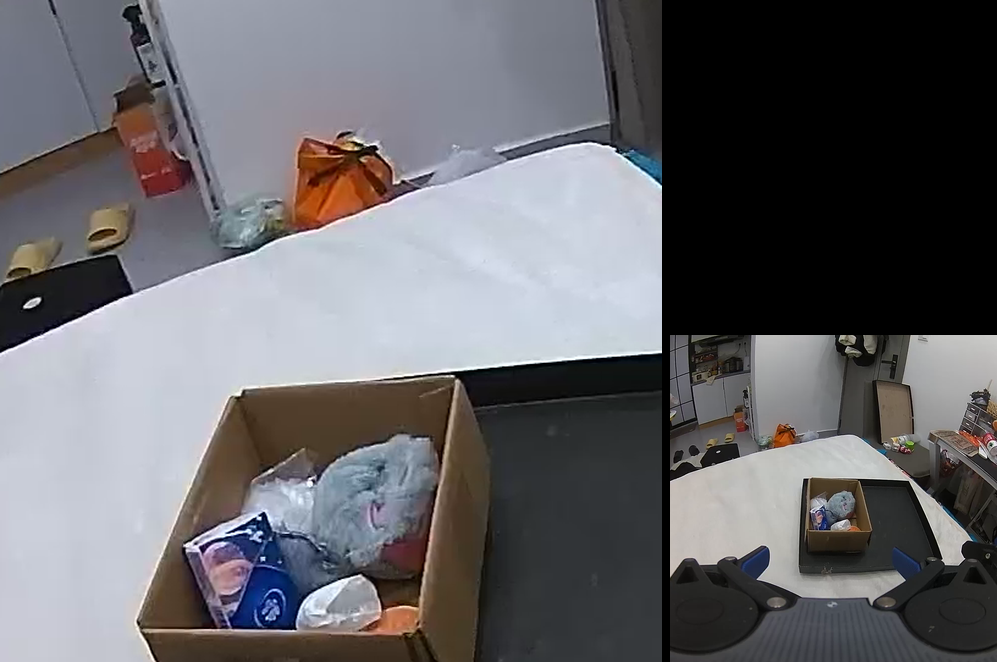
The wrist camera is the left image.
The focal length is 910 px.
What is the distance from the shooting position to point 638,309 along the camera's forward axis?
71.6 centimetres

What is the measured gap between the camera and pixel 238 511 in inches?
21.67

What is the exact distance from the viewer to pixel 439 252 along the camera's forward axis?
2.879 ft

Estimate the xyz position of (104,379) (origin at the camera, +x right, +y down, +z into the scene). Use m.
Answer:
(-0.217, 0.041, 0.857)

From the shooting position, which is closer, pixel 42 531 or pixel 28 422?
pixel 42 531

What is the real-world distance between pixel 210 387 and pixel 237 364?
35mm

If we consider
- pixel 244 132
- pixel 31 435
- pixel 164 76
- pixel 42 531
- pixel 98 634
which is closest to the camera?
pixel 98 634

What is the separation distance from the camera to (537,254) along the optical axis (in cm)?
82.7

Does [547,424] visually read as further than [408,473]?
Yes

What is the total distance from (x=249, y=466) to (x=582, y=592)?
0.732 feet

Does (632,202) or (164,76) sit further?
(164,76)

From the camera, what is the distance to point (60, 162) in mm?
2943

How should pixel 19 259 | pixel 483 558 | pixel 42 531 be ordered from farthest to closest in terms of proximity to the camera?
1. pixel 19 259
2. pixel 42 531
3. pixel 483 558

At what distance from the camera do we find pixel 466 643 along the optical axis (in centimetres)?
44.9

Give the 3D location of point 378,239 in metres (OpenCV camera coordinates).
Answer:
(0.047, -0.094, 0.935)

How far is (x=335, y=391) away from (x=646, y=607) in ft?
0.743

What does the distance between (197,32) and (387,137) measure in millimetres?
453

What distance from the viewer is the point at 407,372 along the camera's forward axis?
731 mm

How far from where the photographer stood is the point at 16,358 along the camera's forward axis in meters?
0.946

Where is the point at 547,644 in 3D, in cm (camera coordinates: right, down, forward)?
(12.0, 17.2, 47.4)

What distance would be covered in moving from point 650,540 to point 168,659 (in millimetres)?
290

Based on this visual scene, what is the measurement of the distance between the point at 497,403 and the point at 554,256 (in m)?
0.224

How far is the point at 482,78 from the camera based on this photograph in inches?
74.68
